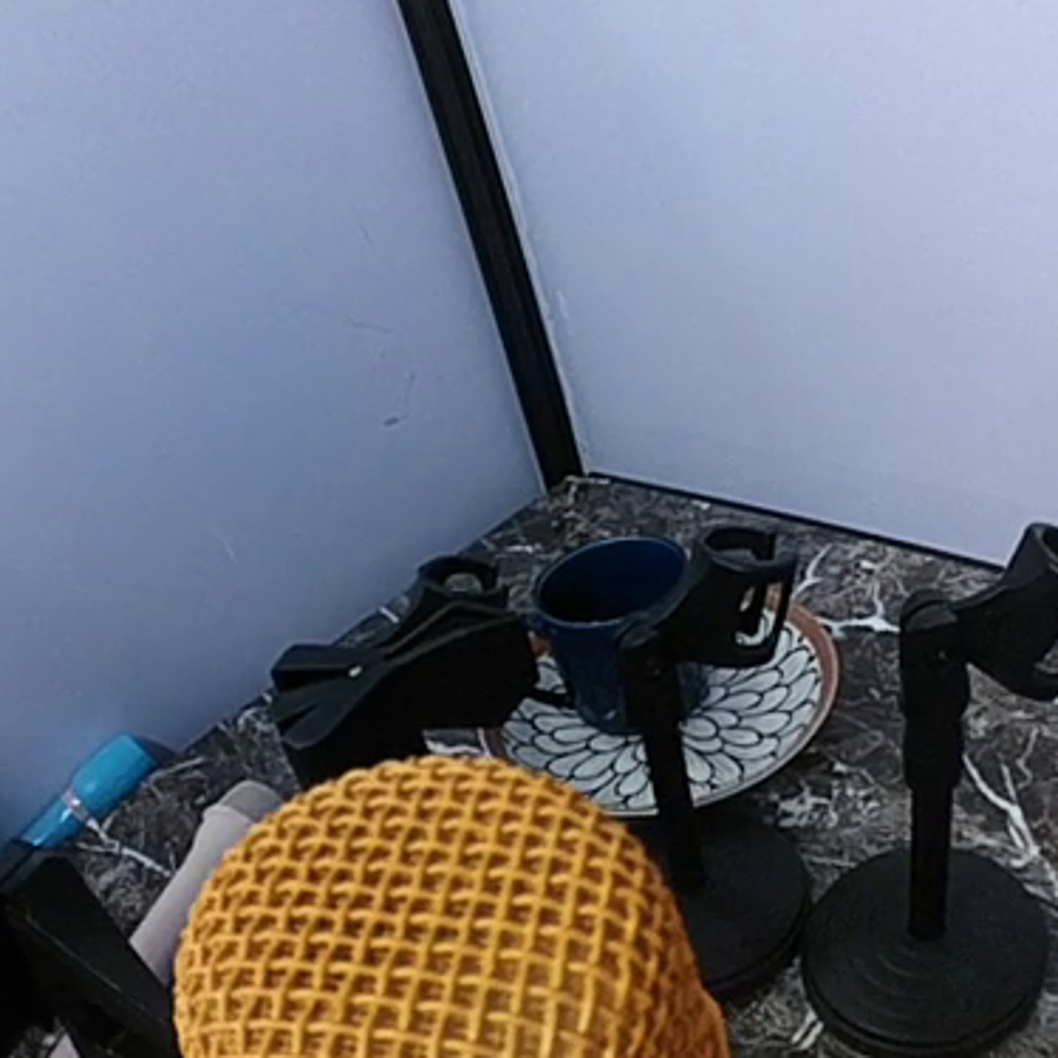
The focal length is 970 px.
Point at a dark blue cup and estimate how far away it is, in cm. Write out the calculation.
Pixel: (606, 581)
Endpoints: (567, 703), (624, 537)
Size in the image = √((624 - 567)² + (703 - 537)²) = 176 px
Actual size ≈ 10.2 cm
Depth = focal length × actual size / size in the image = 970 × 10.2 / 176 = 56.2 cm
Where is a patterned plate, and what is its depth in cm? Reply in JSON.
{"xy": [765, 714], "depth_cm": 52.9}
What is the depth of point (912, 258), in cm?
54.2
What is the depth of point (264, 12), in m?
0.613
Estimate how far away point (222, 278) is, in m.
0.660
